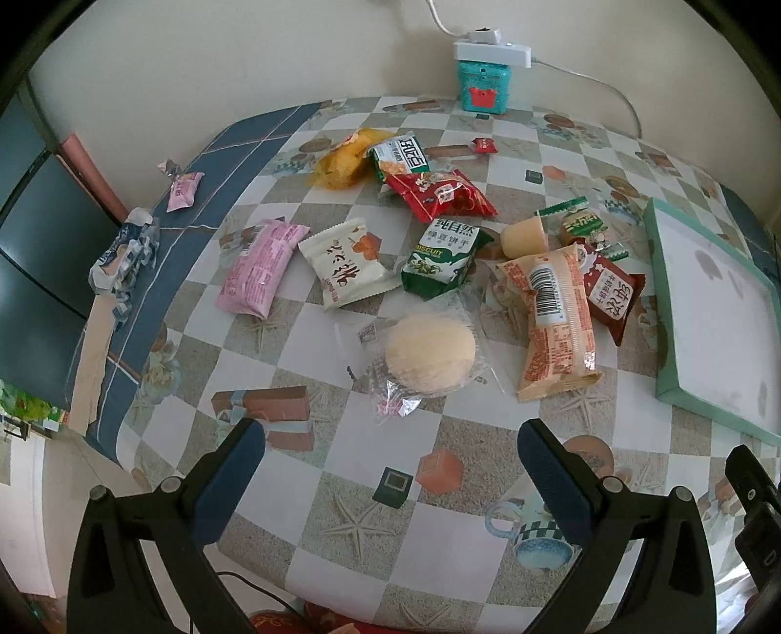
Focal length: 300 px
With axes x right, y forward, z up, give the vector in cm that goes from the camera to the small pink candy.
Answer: (-35.2, 38.1, 24.7)
